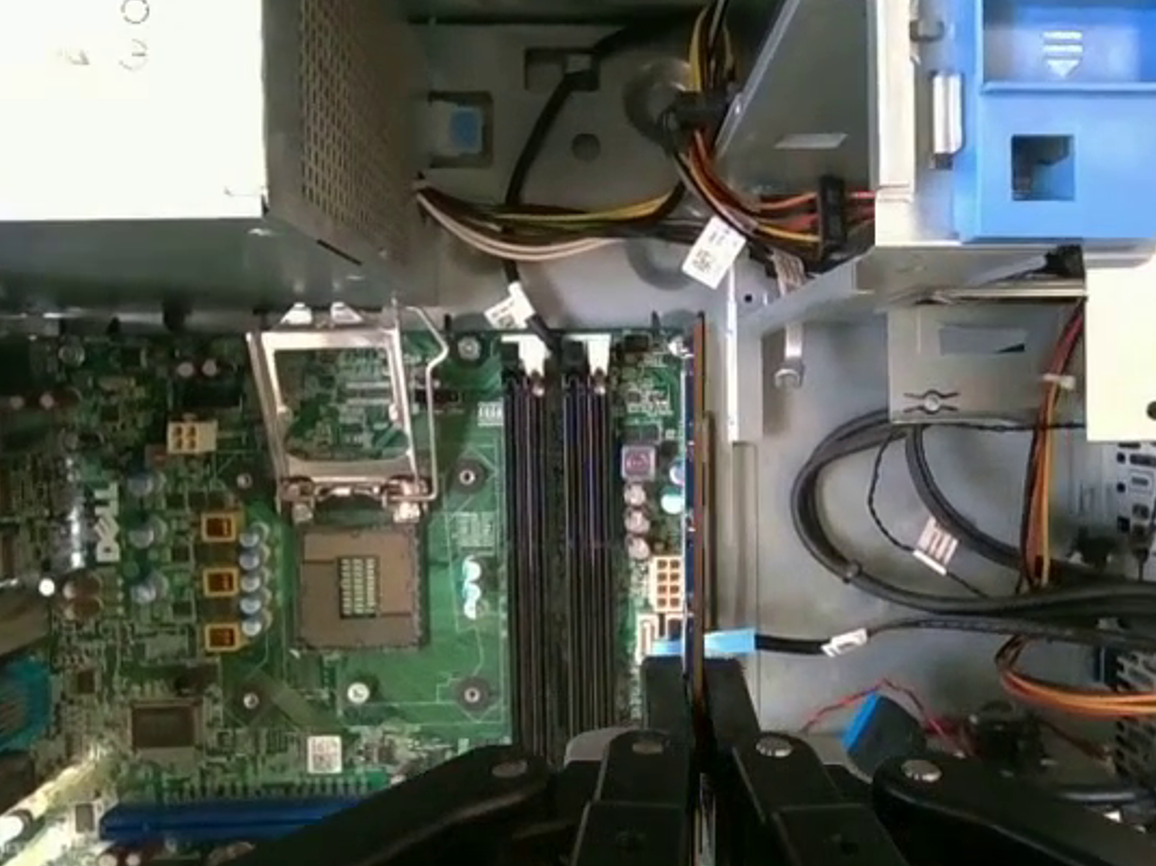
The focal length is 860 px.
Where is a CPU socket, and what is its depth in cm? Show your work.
Pixel: (355, 584)
Edge pixels: (299, 587), (418, 587)
Size in pixels = 418 - 299 = 119 px
Physical size: about 4.0 cm
Depth = focal length * physical size / size in pixels = 860 * 4.0 / 119 = 28.9 cm
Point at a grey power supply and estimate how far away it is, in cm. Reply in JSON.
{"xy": [93, 68], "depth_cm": 14.4}
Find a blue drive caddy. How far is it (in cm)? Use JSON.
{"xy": [1055, 68], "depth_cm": 14.5}
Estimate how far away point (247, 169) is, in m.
0.15
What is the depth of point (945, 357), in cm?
25.3
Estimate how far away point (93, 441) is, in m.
0.28
